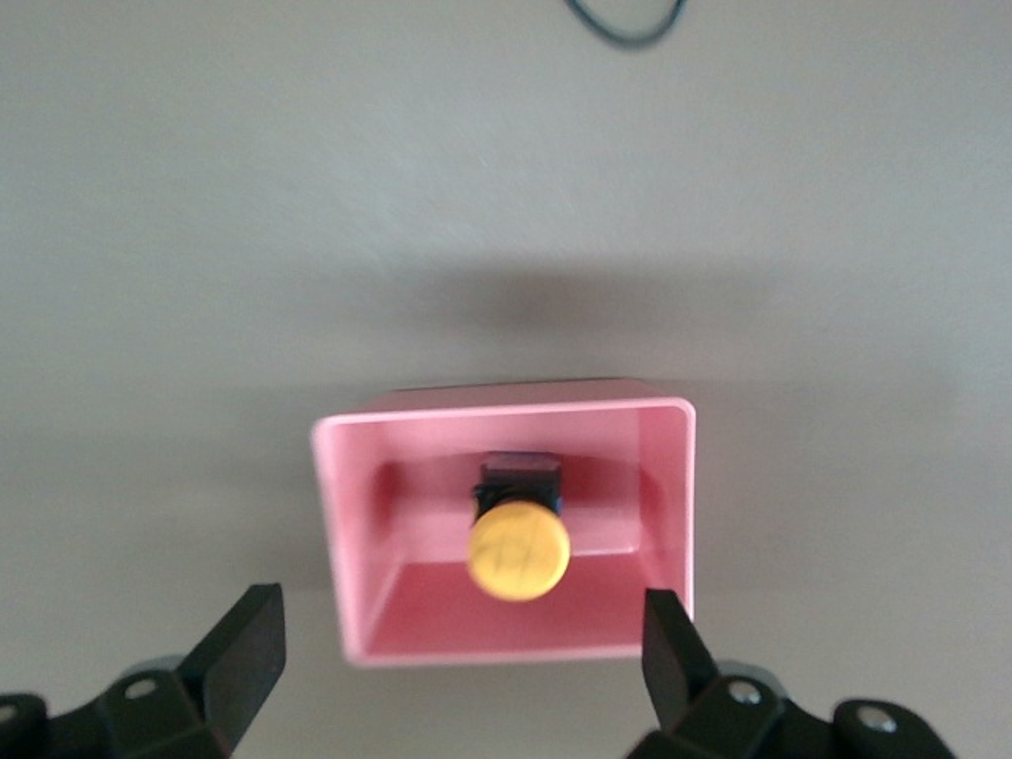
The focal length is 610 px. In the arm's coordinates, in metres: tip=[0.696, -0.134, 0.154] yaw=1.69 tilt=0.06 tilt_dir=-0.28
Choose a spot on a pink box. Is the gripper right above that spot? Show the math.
Pink box: at (399, 459)
Where the gripper would land: (489, 470)
Error right in the image ~ -0.049 m
Error up in the image ~ -0.006 m
Image right, in the arm's axes = (cos(yaw), sin(yaw)) = (cos(1.69), sin(1.69)) = (-0.119, 0.993)
Image up, in the arm's axes = (-sin(yaw), cos(yaw)) = (-0.993, -0.119)
Move = error right * image right + error up * image up = -0.049 * (-0.119, 0.993) + (-0.006) * (-0.993, -0.119) = (0.012, -0.048) m
New position = tip + move = (0.696, -0.134) + (0.012, -0.048) = (0.708, -0.182) m
Distance to move = sqrt(0.012**2 + (-0.048)**2) = 0.049 m
Lined up (within 0.02 m)? 0.049 >= 0.02, so no
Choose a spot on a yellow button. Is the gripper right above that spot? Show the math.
Yellow button: at (517, 552)
Where the gripper would land: (489, 470)
Error right in the image ~ 0.012 m
Error up in the image ~ -0.016 m
Image right, in the arm's axes = (cos(yaw), sin(yaw)) = (cos(1.69), sin(1.69)) = (-0.119, 0.993)
Image up, in the arm's axes = (-sin(yaw), cos(yaw)) = (-0.993, -0.119)
Move = error right * image right + error up * image up = 0.012 * (-0.119, 0.993) + (-0.016) * (-0.993, -0.119) = (0.014, 0.014) m
New position = tip + move = (0.696, -0.134) + (0.014, 0.014) = (0.710, -0.120) m
Distance to move = sqrt(0.014**2 + 0.014**2) = 0.01980 m
Lined up (within 0.02 m)? 0.01980 < 0.02, so yes
